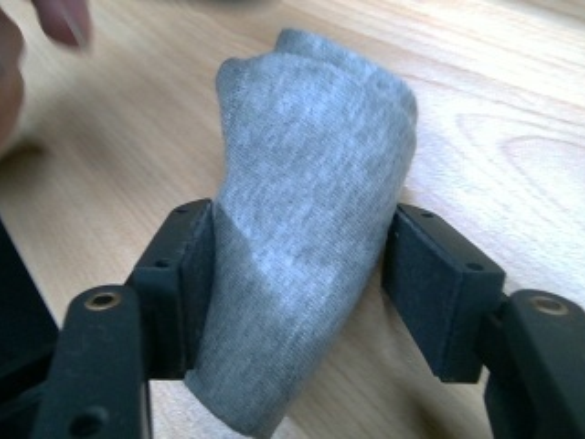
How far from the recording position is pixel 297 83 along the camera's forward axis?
8.0 centimetres

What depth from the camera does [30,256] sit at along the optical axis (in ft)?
0.497

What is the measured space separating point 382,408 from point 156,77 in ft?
0.503

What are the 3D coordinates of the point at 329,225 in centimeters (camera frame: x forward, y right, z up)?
(7.8, 0.7, -0.1)

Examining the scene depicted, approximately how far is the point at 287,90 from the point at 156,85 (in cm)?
11.0

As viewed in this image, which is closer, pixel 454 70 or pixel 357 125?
pixel 357 125

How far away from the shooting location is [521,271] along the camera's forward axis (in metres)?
0.102

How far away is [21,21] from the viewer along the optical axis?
8.78 inches

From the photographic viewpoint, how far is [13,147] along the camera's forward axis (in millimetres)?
181

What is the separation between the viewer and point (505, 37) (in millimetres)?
128

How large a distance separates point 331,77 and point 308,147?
1.5 cm

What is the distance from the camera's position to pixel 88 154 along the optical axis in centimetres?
16.4

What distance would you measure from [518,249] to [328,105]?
6.4cm

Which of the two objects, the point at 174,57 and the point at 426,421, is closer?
the point at 426,421

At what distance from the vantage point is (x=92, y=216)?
15.0cm

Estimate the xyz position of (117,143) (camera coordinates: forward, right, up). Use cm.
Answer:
(16.2, -7.3, 3.2)

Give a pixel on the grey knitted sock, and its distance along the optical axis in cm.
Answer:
(306,211), 7.8 cm

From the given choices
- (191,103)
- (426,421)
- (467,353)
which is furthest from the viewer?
(191,103)
